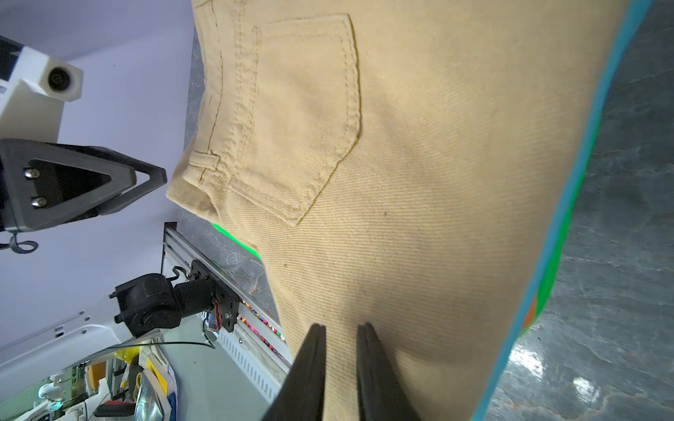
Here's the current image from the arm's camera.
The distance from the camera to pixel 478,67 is 3.2 inches.
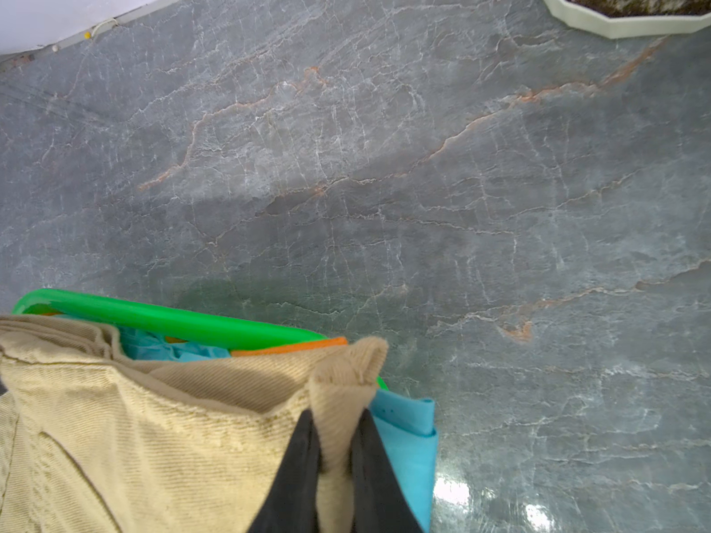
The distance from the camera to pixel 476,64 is 8.7 inches.
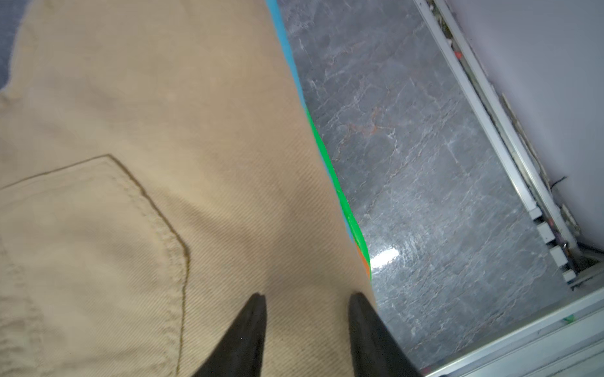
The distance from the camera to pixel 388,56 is 9.2 inches.
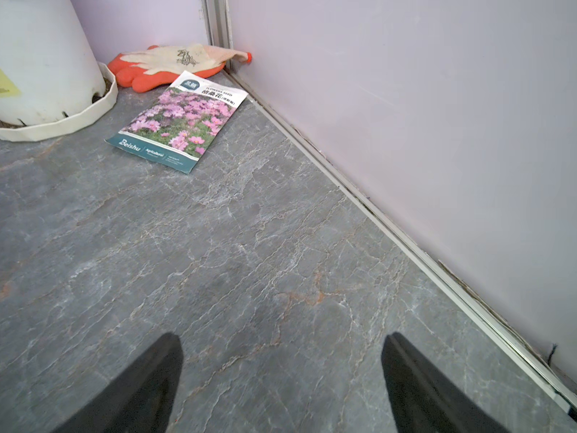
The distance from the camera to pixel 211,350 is 7.1 inches.
